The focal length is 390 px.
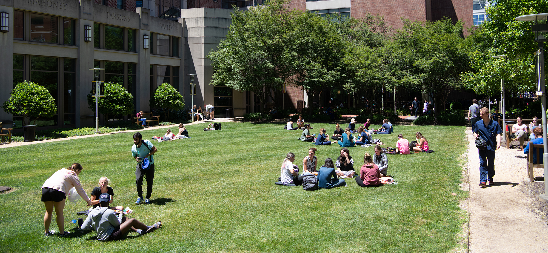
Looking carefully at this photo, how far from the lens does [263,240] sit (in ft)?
21.9

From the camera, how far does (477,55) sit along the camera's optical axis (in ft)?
74.8

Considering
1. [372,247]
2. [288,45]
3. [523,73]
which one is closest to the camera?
[372,247]

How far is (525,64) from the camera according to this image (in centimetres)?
1695

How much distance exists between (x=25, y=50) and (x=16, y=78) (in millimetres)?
1912

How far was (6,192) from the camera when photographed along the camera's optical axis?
1048cm

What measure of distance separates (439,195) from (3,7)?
27047 mm

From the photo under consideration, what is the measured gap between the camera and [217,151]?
1758cm

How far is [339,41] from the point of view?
33.8 meters

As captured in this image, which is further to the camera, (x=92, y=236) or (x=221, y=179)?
(x=221, y=179)

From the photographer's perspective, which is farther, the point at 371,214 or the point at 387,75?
the point at 387,75

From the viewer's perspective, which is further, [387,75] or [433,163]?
[387,75]

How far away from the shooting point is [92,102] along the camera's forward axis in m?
28.0

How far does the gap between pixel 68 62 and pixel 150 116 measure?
24.6 feet

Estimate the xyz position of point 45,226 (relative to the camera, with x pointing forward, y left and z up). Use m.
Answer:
(7.11, 4.20, -1.83)

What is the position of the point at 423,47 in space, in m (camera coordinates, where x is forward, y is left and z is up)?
(30.14, -11.62, 6.15)

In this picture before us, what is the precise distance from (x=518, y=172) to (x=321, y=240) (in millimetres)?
7600

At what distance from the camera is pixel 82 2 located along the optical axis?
2852cm

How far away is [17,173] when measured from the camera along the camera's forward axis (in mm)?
13188

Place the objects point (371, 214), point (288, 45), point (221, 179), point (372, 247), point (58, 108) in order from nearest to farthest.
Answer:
point (372, 247) → point (371, 214) → point (221, 179) → point (58, 108) → point (288, 45)

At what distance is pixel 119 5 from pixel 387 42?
26.1 m

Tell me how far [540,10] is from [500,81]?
4.00 m

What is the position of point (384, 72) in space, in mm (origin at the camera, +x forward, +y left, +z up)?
(31078, -8853, 4366)
